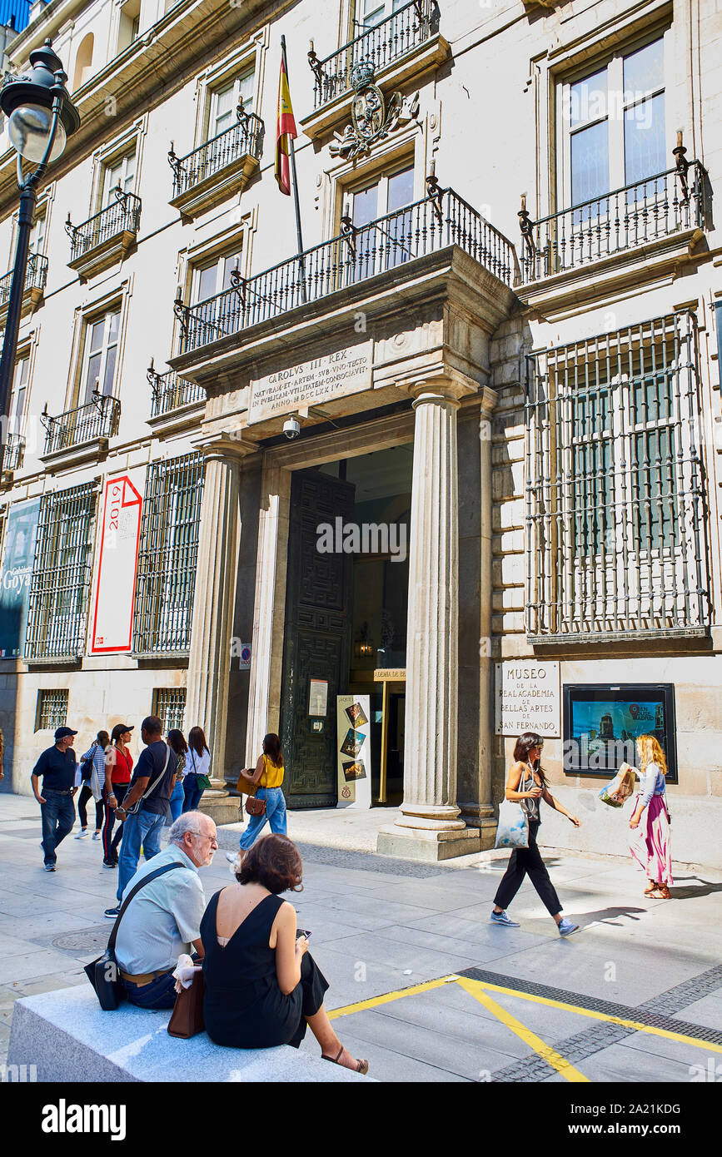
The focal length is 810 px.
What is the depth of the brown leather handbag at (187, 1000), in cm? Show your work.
Edges: (195, 969), (195, 1036)
True span ≈ 27.4 cm
Span in the image = 1036 - 969 = 67 px
Depth = focal length * true span / span in the image = 810 * 27.4 / 67 = 331.3 cm
